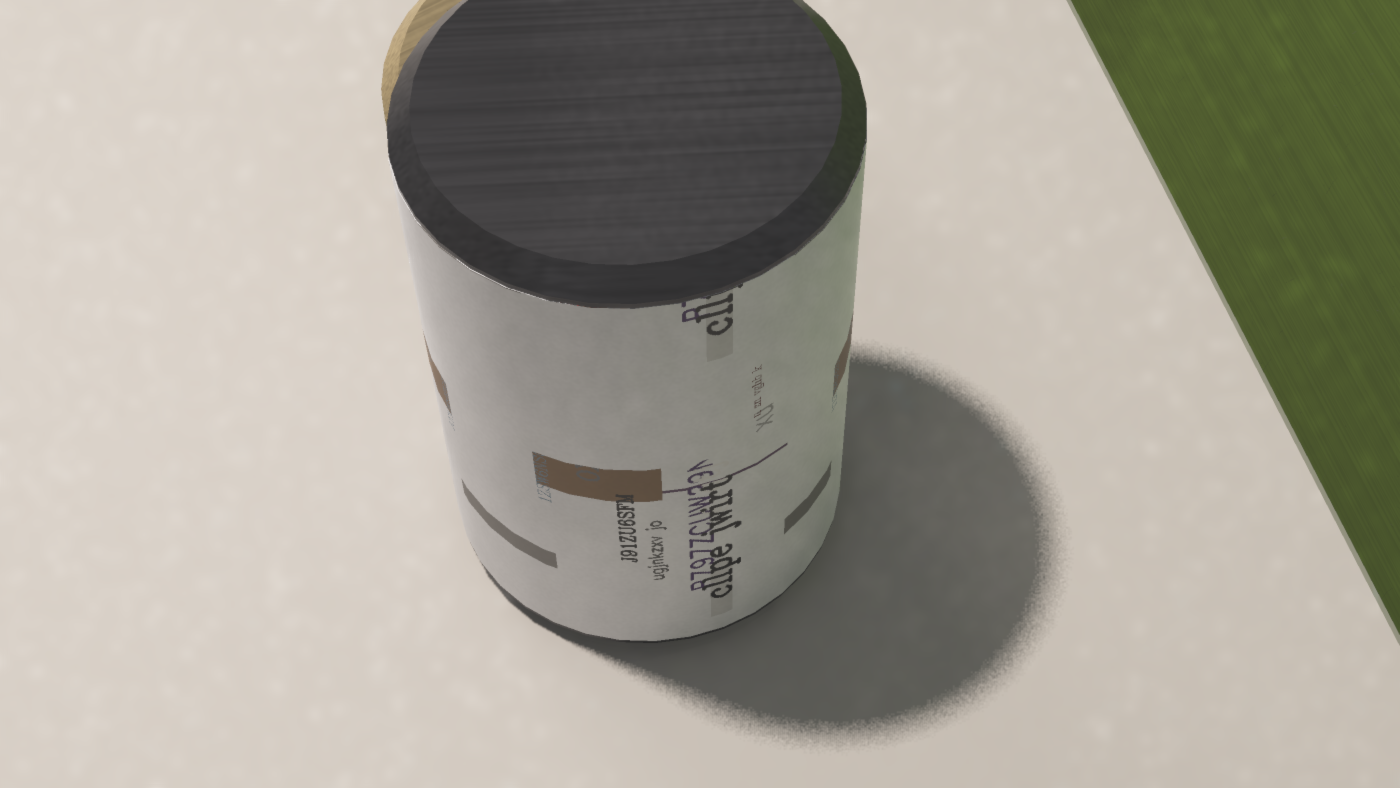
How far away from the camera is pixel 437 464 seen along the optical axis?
412 millimetres

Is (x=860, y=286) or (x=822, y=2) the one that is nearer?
(x=860, y=286)

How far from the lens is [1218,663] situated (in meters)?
0.39

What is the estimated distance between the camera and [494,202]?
0.31 meters

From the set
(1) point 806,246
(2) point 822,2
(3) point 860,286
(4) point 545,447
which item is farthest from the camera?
(2) point 822,2

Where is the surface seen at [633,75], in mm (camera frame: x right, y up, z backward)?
(-10, 49, -321)

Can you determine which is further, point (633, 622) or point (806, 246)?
point (633, 622)

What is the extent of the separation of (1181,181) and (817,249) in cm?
105.8

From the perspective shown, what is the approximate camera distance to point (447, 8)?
0.44 m

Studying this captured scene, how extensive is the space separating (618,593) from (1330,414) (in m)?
0.90

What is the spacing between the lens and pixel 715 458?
0.34 m

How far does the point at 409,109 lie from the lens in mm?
318

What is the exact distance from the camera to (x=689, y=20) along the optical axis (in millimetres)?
328

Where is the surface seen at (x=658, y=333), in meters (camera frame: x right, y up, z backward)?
(-0.006, 0.009, -0.307)

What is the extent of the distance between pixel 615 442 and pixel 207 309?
14.0cm

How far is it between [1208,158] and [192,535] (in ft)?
3.21

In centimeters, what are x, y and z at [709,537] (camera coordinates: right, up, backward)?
(0.2, -2.5, -35.7)

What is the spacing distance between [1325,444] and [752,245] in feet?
3.16

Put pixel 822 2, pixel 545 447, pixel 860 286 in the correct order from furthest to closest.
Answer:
pixel 822 2 > pixel 860 286 > pixel 545 447

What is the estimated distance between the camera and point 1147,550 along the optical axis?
1.308ft

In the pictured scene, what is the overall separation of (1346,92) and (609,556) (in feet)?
2.70

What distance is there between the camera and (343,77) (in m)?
0.47

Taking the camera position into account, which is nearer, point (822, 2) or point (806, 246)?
point (806, 246)
